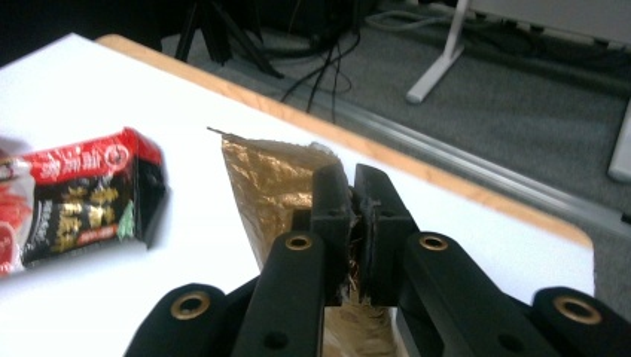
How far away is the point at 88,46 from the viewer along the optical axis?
0.538 m

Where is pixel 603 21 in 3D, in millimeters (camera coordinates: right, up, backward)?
(1007, 546, -1125)

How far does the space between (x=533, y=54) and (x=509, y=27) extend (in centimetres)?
23.8

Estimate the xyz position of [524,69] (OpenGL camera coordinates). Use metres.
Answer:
(0.967, 0.502, -1.480)

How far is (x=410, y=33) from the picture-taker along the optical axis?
171.6 cm

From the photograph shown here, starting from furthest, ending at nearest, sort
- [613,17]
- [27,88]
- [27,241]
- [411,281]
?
[613,17] → [27,88] → [27,241] → [411,281]

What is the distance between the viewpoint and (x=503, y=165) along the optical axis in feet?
3.761

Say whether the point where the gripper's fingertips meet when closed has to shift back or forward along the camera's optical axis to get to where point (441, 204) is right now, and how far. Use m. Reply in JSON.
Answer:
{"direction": "forward", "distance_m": 0.202}

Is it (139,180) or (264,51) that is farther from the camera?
(264,51)

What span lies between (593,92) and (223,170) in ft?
5.462

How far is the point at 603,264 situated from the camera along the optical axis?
91.5 centimetres

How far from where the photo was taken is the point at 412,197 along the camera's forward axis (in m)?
0.321

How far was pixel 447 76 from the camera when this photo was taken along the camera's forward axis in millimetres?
1471

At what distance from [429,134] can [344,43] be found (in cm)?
74.4

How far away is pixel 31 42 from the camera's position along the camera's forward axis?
1.003m

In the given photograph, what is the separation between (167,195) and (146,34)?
4.310 feet

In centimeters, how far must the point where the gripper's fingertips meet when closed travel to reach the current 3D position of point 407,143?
118.2

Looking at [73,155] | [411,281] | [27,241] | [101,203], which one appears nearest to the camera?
[411,281]

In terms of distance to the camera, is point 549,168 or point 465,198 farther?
point 549,168

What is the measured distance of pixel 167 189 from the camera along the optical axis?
1.125 feet

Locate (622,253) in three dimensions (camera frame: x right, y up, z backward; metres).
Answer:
(0.889, -0.219, -0.930)

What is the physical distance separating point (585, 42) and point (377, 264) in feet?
6.941

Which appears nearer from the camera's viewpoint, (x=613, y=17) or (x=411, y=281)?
(x=411, y=281)

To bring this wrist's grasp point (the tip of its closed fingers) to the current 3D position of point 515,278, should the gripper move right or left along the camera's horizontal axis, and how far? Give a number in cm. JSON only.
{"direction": "right", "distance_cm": 15.7}

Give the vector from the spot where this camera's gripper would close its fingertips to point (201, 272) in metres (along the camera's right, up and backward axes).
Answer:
(-0.108, -0.077, -0.171)

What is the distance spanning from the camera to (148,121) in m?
0.414

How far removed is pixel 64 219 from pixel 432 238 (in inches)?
13.61
